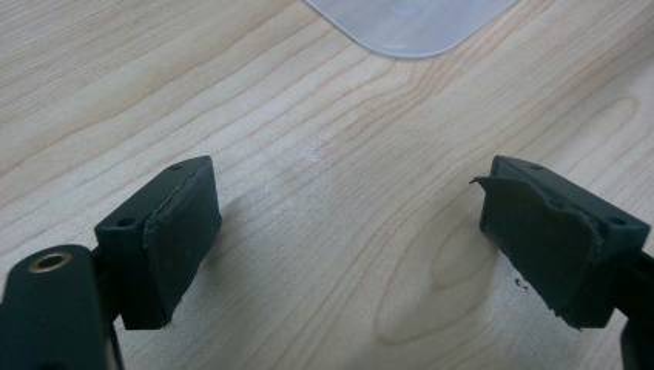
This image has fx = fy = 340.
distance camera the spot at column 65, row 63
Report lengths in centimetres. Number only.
12.9
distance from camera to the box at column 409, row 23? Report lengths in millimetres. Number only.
138
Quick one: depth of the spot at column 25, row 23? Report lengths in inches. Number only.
5.4
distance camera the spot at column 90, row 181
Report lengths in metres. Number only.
0.110
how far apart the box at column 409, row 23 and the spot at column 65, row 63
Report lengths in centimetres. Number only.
13.7
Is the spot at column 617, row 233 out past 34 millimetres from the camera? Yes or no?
Yes.
